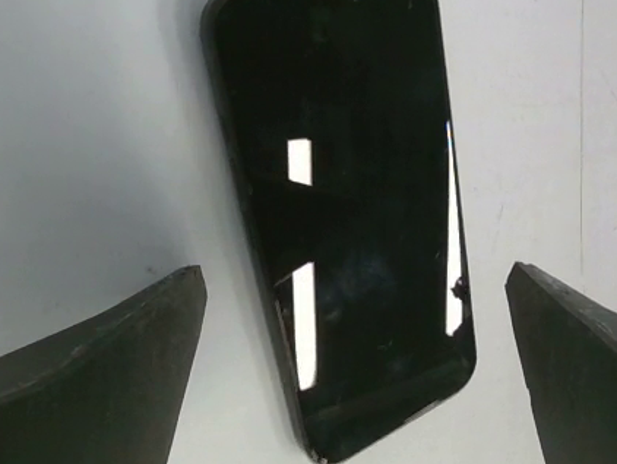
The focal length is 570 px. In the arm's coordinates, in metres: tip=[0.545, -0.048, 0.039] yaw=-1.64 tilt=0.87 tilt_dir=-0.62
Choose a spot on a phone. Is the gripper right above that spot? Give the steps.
Phone: pixel (339, 195)
Where the gripper would land: (314, 249)
Error right in the image ≈ 0.009 m
Error up in the image ≈ 0.016 m
Image right, in the arm's axes = (cos(yaw), sin(yaw)) = (cos(-1.64), sin(-1.64)) = (-0.069, -0.998)
Image up, in the arm's axes = (-sin(yaw), cos(yaw)) = (0.998, -0.069)
Move = error right × image right + error up × image up = 0.009 × (-0.069, -0.998) + 0.016 × (0.998, -0.069) = (0.015, -0.010) m
New position = tip + move = (0.545, -0.048) + (0.015, -0.010) = (0.560, -0.058) m
Distance to move = √(0.015² + (-0.010)²) = 0.018 m
Lined up (within 0.02 m)? 0.018 < 0.02, so yes
